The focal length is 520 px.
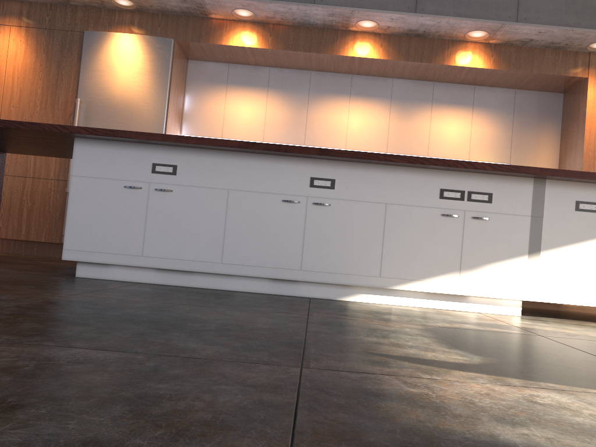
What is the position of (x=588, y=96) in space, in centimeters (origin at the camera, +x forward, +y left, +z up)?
(554, -288, 148)

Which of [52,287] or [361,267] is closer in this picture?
[52,287]

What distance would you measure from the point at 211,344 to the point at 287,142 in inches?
187

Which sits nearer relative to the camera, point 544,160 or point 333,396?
point 333,396

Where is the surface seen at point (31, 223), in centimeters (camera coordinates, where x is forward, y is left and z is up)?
(545, 305, 12)

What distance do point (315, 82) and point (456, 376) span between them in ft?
17.1

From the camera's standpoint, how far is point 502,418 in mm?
1026

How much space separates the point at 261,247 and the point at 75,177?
1.29 metres

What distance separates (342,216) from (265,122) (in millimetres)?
3056

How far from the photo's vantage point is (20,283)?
107 inches

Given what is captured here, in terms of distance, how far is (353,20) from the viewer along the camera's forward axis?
5.31 m

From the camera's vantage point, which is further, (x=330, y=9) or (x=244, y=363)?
(x=330, y=9)

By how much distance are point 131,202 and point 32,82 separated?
3162 mm

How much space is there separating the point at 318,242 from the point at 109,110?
332 centimetres

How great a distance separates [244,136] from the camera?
238 inches

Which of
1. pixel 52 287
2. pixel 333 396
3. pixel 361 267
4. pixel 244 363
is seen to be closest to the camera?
pixel 333 396

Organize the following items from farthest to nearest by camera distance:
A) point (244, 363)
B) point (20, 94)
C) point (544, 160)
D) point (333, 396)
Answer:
1. point (544, 160)
2. point (20, 94)
3. point (244, 363)
4. point (333, 396)

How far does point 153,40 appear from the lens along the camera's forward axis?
5473mm

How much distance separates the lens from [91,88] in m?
5.45

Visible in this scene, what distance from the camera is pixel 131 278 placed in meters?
3.40

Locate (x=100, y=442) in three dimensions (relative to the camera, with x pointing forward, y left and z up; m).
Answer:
(0.73, 0.31, -0.30)

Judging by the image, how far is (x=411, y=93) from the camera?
6.09 metres

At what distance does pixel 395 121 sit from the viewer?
6.07m
